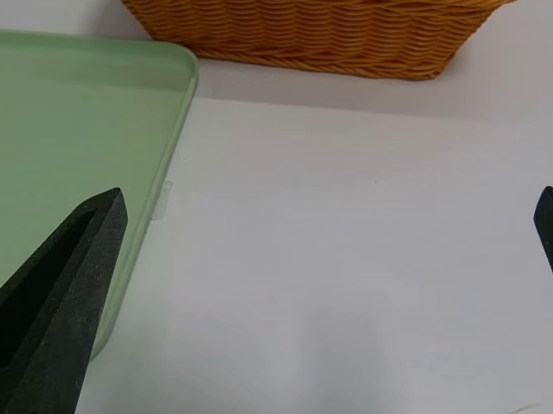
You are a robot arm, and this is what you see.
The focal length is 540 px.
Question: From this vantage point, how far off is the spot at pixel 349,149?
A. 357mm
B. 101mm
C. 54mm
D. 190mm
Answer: A.

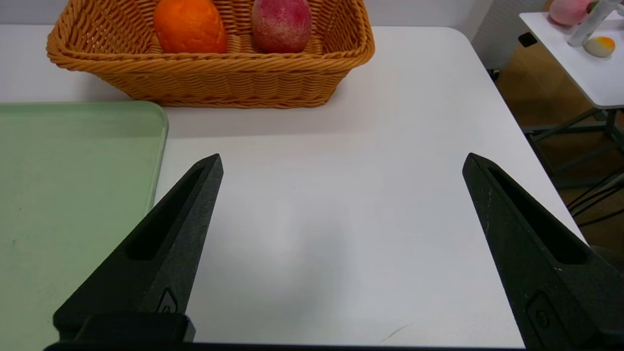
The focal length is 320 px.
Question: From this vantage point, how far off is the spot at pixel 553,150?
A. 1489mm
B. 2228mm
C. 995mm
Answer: A.

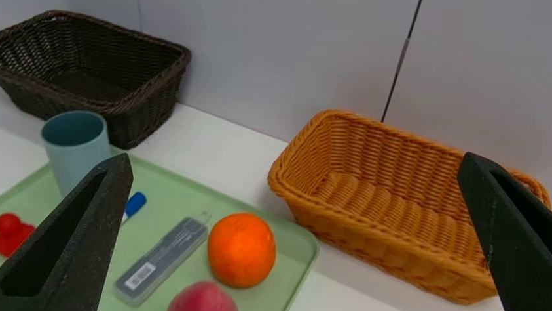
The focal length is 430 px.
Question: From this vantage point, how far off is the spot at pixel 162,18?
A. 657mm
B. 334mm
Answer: A.

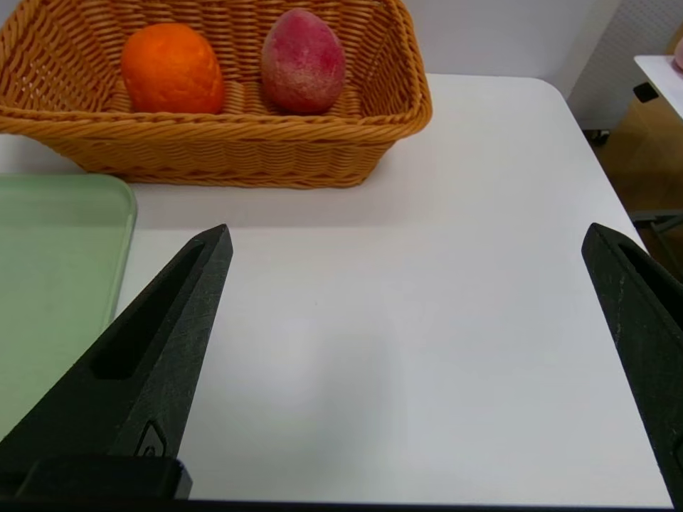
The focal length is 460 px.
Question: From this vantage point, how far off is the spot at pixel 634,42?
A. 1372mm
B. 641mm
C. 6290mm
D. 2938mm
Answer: A.

